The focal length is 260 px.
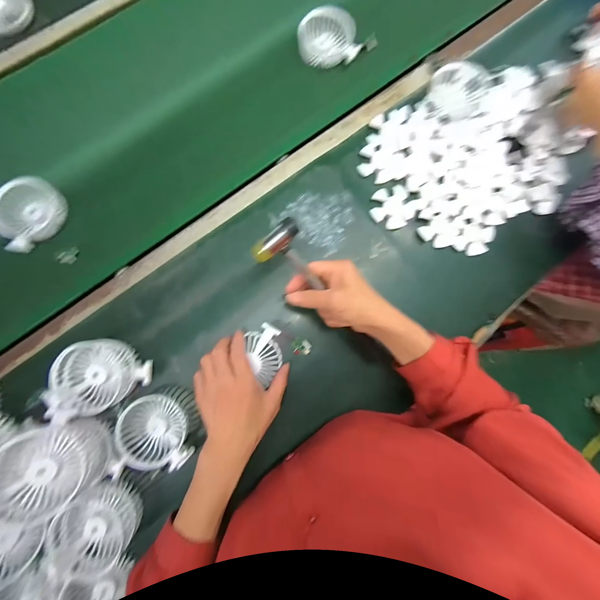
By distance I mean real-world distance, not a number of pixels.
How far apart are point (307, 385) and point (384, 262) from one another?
9.85 inches

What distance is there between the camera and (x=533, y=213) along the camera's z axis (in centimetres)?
45.1

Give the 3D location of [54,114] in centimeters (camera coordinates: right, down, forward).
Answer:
(-46.1, -34.8, 49.2)

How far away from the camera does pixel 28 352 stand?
0.391m

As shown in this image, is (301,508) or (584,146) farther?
(584,146)

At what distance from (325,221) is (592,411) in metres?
1.502

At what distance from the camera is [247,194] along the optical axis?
424mm

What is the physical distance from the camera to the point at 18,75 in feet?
1.412

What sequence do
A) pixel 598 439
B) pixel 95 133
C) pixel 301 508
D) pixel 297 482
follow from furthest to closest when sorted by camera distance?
pixel 598 439, pixel 95 133, pixel 297 482, pixel 301 508

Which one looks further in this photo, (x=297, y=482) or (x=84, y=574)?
(x=84, y=574)

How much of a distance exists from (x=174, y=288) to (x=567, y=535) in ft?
1.553

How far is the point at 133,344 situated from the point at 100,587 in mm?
311

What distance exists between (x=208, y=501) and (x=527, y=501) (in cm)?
30.9

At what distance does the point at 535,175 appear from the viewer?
0.453 metres

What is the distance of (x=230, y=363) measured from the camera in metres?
0.336

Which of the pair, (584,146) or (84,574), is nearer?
(84,574)

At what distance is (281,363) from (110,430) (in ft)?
0.808

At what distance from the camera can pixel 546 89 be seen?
0.471m

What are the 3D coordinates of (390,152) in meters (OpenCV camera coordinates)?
(0.154, -0.251, 0.446)

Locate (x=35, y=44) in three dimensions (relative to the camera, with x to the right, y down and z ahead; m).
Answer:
(-0.429, -0.414, 0.425)

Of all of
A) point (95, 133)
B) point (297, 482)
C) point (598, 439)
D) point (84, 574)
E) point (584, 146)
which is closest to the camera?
point (297, 482)

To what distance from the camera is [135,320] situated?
39.5cm

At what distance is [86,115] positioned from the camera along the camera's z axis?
0.538 m
